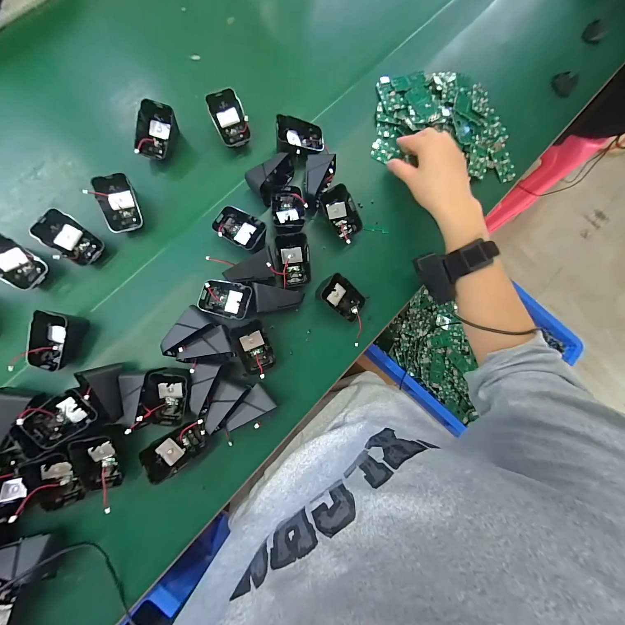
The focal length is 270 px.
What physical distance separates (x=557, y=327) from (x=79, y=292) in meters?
1.02

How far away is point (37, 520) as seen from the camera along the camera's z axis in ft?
0.99

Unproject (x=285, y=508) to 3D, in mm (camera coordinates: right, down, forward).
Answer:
(-34, 250, 343)

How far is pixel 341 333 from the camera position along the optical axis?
0.39 m

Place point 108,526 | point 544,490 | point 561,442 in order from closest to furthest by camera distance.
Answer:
point 544,490, point 561,442, point 108,526

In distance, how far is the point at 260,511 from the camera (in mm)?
359

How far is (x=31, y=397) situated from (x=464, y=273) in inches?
21.13

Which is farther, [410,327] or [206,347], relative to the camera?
[410,327]

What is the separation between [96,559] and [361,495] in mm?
337

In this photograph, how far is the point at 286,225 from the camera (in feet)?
1.17

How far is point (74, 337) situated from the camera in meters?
0.34

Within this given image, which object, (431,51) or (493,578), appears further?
(431,51)

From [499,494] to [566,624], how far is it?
0.07 metres

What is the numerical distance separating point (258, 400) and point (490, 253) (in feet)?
1.11

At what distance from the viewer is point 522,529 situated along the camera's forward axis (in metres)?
0.16

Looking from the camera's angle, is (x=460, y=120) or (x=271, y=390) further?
(x=460, y=120)

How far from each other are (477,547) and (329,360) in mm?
244

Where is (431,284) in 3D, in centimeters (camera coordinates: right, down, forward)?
(16.3, -3.8, 36.9)

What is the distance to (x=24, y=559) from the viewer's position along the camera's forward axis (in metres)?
0.28

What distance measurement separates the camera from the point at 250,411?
12.88 inches

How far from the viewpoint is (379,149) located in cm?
42.0

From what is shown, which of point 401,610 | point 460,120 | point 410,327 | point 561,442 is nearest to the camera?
point 401,610

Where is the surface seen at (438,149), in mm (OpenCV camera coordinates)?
(162, -210, 347)
